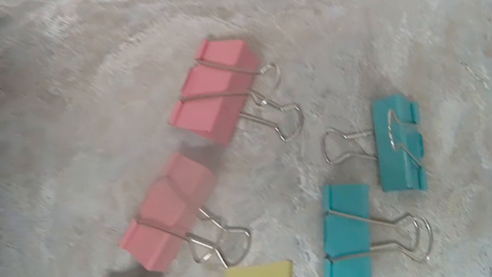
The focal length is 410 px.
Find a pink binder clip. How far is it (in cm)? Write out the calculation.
Location: (218, 88)
Endpoints: (187, 75), (303, 120)
Span in the image = √((303 − 187)² + (120 − 75)²) = 124 px
Physical span ≈ 7.1 cm
Distance = focal length × physical span / span in the image = 410 × 7.1 / 124 = 23.5 cm
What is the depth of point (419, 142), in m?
0.248
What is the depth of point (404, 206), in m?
0.244
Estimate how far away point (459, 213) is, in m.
0.250
